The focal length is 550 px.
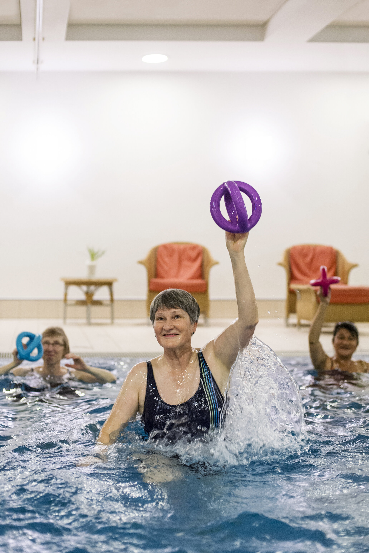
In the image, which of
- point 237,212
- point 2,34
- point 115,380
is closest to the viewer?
point 237,212

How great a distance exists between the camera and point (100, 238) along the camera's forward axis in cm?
855

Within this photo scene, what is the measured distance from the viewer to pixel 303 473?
2223mm

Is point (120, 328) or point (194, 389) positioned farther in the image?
point (120, 328)

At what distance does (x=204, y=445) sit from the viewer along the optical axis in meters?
2.23

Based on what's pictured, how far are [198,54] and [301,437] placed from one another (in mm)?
6332

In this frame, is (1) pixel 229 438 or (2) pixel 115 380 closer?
(1) pixel 229 438

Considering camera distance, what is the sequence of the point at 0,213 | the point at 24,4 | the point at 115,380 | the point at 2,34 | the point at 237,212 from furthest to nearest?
1. the point at 0,213
2. the point at 2,34
3. the point at 24,4
4. the point at 115,380
5. the point at 237,212

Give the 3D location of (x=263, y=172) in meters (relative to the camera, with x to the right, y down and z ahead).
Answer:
(1.26, -1.66, 8.80)

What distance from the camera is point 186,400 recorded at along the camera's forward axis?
2152 mm

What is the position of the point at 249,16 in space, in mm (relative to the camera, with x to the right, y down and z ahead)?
(785, -3166, 6699)

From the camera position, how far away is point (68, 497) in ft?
6.43

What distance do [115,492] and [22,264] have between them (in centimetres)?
688

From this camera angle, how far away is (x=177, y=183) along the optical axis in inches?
341

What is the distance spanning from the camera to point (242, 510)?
6.17ft

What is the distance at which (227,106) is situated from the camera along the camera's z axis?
8711 mm

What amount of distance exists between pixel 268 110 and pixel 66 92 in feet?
10.4

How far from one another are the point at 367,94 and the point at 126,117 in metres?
3.84

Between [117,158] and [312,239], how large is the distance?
3320mm

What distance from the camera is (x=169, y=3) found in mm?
6270

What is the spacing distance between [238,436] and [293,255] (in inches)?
229

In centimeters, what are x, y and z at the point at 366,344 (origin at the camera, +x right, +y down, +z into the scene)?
(200, 75, 607)
